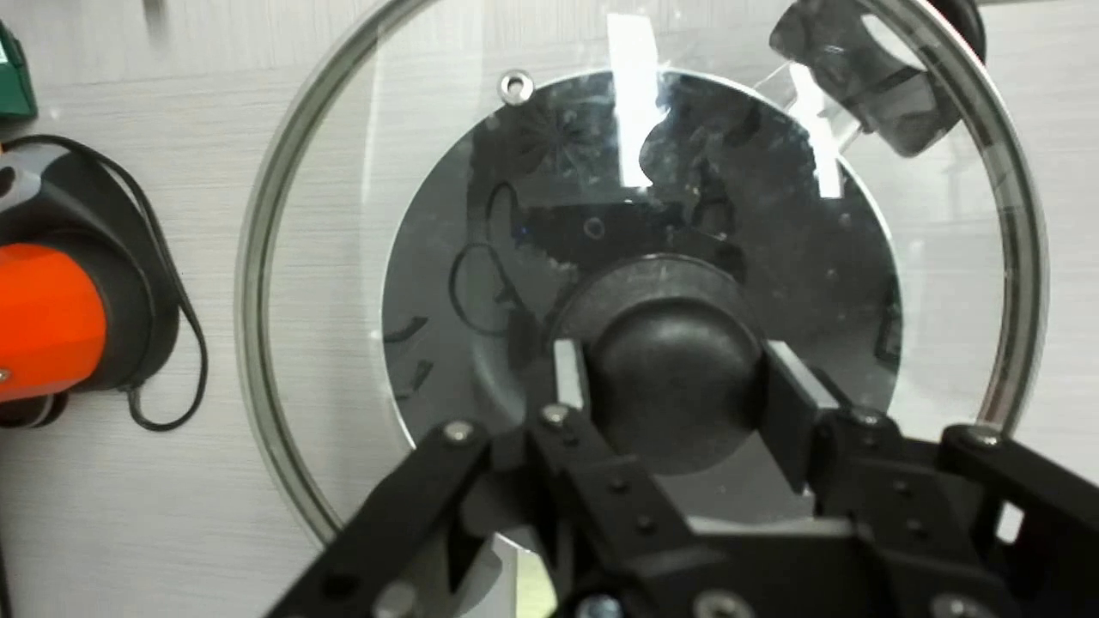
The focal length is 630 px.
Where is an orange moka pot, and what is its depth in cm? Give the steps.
Location: (46, 318)
Opposite edges: (53, 249), (53, 393)
Apparent size = 393 - 249 = 144 px
Actual size ≈ 9.7 cm
Distance from the camera = focal length · actual size / apparent size = 630 · 9.7 / 144 = 42.4 cm
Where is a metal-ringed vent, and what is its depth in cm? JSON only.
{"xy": [515, 86], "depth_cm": 21.3}
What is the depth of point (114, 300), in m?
0.438
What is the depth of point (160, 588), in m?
0.541
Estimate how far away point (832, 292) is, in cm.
22.0
